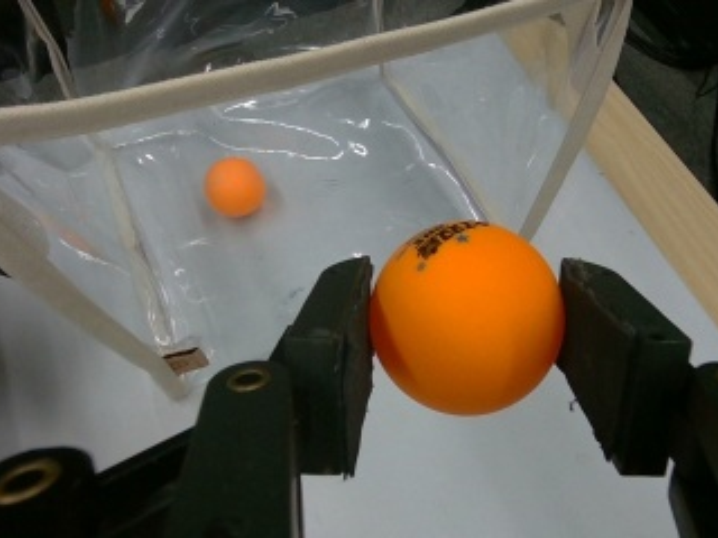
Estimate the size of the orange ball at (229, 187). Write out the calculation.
Physical span: about 3.9 cm
Opposite edges: (205, 187), (265, 187)
Span in pixels = 265 - 205 = 60 px
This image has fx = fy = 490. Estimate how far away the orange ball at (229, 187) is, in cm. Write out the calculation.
Depth = focal length * physical span / span in pixels = 490 * 3.9 / 60 = 31.9 cm
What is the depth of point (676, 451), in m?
0.071
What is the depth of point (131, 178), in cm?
35.5
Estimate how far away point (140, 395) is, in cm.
29.1
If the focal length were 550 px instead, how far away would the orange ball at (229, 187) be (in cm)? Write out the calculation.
Depth = focal length * physical span / span in pixels = 550 * 3.9 / 60 = 35.8 cm
